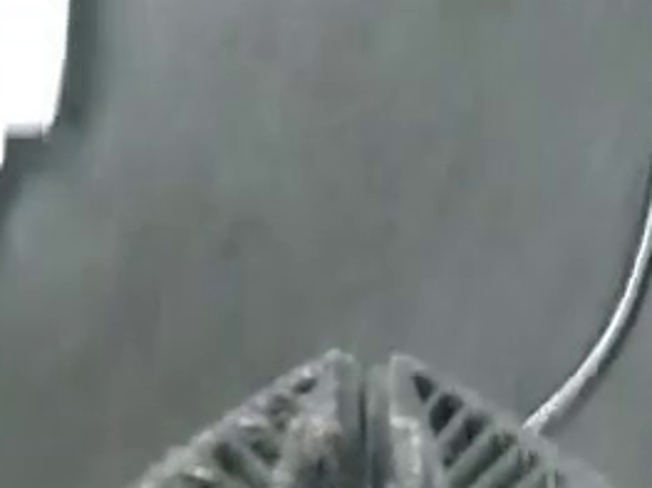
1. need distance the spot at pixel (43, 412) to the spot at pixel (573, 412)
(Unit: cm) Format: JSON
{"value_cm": 9.7}
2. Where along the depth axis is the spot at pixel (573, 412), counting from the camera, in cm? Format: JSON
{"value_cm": 20.6}
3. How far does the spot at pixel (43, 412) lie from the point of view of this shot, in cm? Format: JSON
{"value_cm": 21.4}
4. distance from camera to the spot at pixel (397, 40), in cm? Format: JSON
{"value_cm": 22.1}
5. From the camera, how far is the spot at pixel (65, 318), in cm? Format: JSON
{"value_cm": 21.7}
